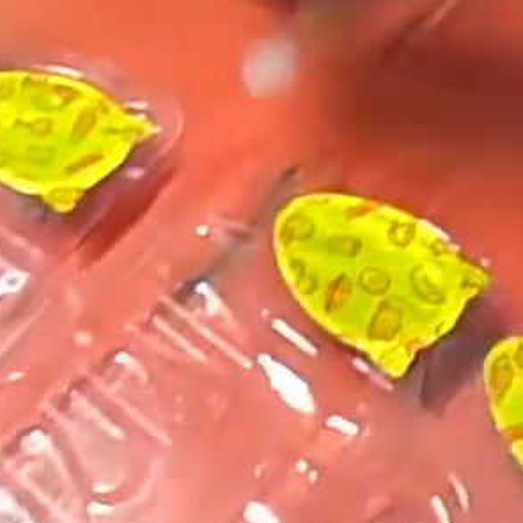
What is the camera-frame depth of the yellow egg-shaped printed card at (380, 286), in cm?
28.4
